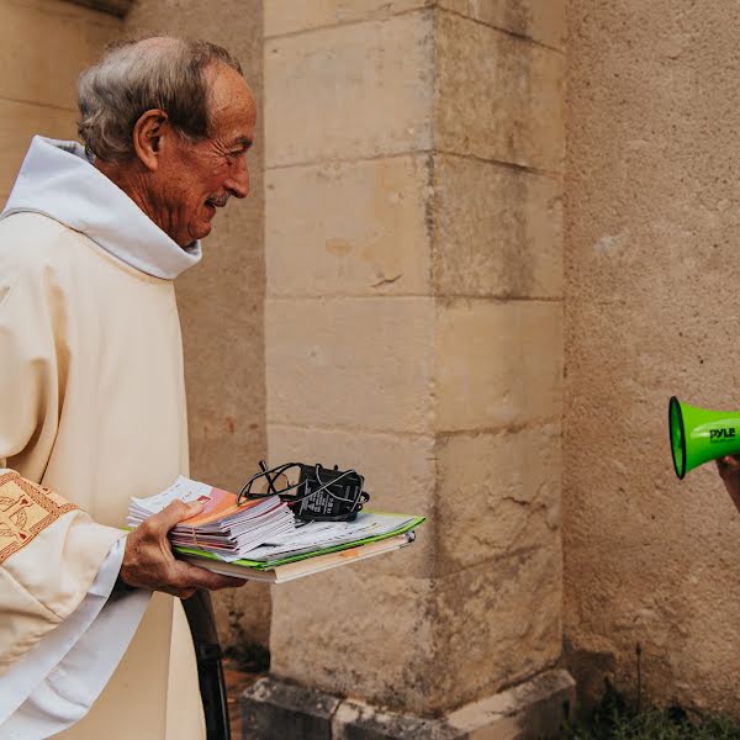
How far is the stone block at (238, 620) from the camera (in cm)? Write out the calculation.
Edge pixels: (243, 586), (242, 649)
True span: about 28.4 cm
Span in the image = sqrt((243 - 242)^2 + (649 - 586)^2) = 63 px
Focal length: about 1110 px
Depth = focal length * true span / span in the image = 1110 * 28.4 / 63 = 500.4 cm
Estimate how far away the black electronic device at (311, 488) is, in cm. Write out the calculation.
Edge pixels: (240, 489), (370, 499)
True span: about 22.1 cm
Span in the image = sqrt((370 - 240)^2 + (499 - 489)^2) = 130 px
Depth = focal length * true span / span in the image = 1110 * 22.1 / 130 = 188.7 cm
